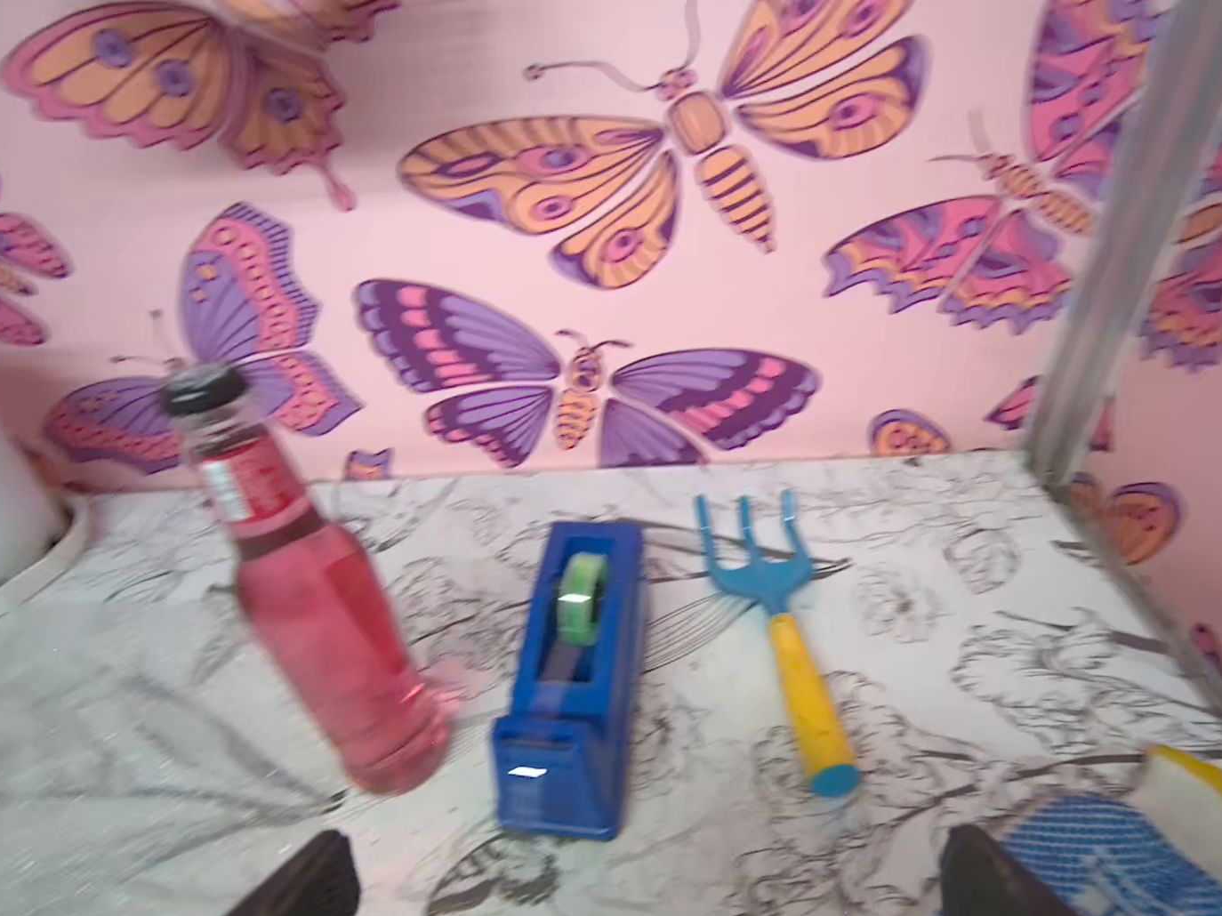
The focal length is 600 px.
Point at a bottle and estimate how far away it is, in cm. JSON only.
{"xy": [311, 594], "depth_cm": 23.9}
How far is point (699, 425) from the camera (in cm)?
52.8
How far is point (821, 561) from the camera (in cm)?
41.7
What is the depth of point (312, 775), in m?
0.327
